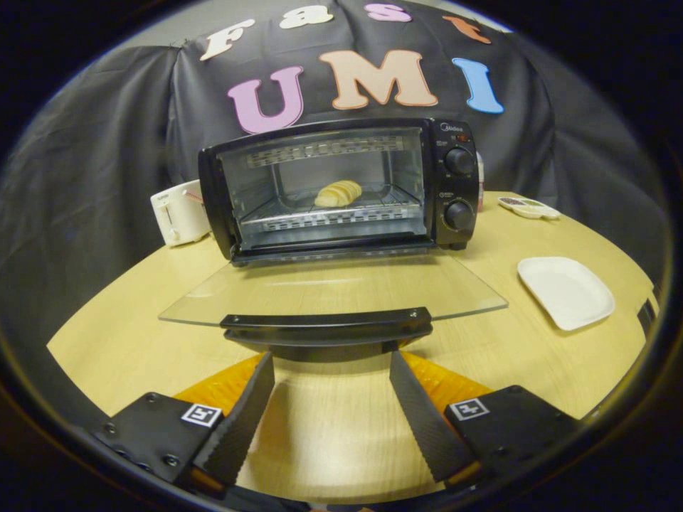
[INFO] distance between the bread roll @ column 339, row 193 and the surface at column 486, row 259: 23 centimetres
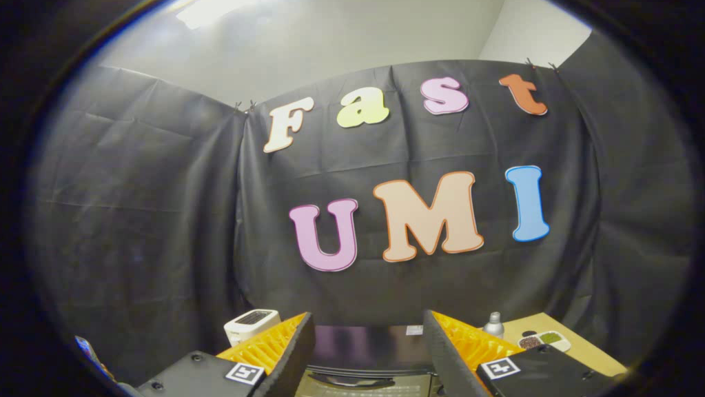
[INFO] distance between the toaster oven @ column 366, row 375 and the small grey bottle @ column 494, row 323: 34 centimetres
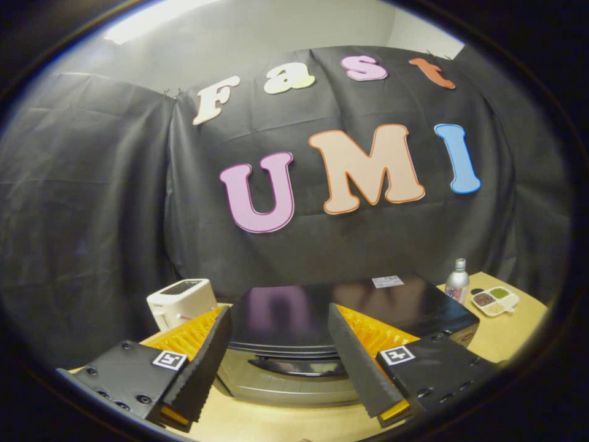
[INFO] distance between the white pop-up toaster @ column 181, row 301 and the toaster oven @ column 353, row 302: 40 centimetres
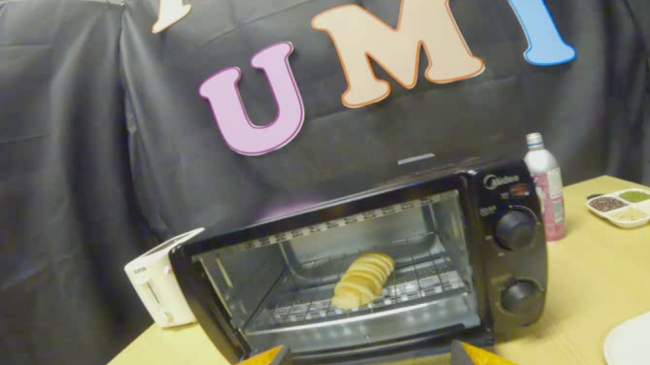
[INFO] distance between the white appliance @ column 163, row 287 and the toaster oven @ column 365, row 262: 40 centimetres
